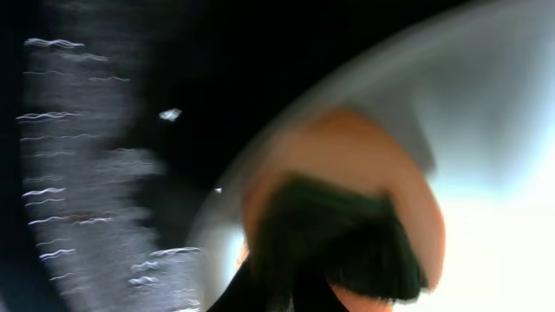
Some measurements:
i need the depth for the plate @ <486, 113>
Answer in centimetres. About 8.0 centimetres from the camera.
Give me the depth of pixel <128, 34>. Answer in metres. 0.064 metres or so.
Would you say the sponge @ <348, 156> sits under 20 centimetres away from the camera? yes
